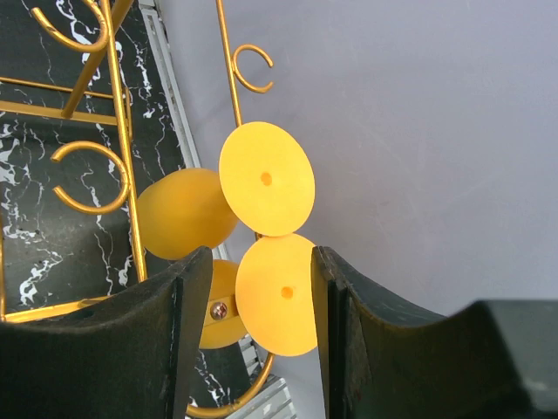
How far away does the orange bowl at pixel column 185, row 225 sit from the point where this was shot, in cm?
27.2 centimeters
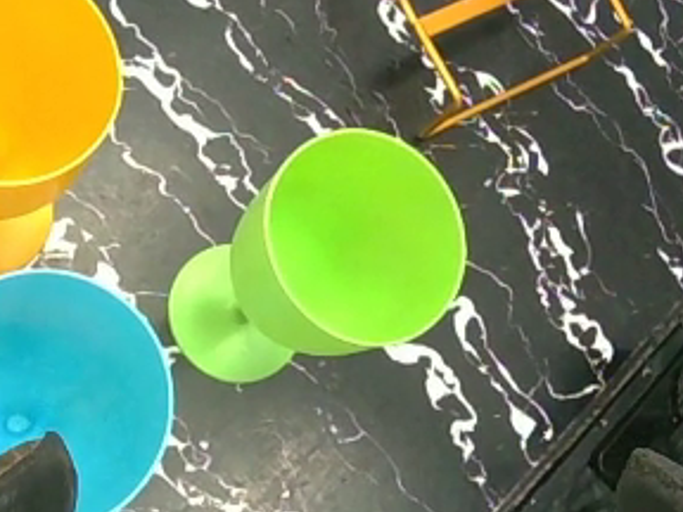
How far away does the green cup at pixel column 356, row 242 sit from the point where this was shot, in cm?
40.5 centimeters
